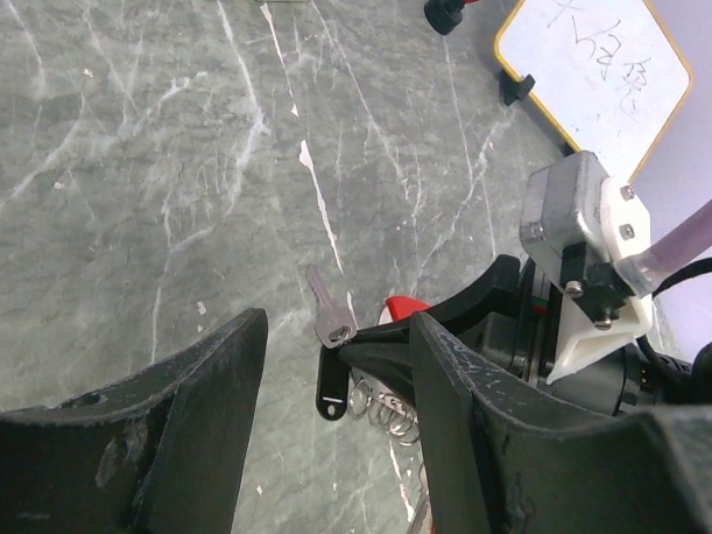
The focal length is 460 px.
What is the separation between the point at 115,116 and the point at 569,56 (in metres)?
0.535

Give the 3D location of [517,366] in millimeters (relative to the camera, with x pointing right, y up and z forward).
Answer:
(67, -41, 187)

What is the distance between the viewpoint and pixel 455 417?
0.085 metres

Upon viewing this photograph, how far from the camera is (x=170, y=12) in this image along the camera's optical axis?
28.8cm

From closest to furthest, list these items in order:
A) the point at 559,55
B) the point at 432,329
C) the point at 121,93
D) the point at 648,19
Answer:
the point at 432,329
the point at 121,93
the point at 559,55
the point at 648,19

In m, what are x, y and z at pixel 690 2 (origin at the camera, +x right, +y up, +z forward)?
(0.500, 0.395, 0.677)

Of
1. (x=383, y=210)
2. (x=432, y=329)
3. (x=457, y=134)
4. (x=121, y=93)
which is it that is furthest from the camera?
(x=457, y=134)

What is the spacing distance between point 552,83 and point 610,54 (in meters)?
0.101

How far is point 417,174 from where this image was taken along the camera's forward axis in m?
0.400

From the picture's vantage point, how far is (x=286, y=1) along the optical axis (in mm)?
360

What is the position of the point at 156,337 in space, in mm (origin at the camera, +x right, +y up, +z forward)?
(-98, -35, 223)

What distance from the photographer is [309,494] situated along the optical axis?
247 mm

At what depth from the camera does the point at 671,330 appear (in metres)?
0.684

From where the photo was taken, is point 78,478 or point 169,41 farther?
point 169,41

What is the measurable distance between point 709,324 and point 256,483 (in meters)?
0.757

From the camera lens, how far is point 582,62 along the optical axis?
22.39 inches

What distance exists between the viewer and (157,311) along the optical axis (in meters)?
0.227

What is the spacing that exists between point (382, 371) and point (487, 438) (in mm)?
195

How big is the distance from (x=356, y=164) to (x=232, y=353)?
0.263 metres

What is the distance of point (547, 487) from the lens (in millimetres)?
51

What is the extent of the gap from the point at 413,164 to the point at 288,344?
0.208 m

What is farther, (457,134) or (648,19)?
(648,19)

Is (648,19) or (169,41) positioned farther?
(648,19)
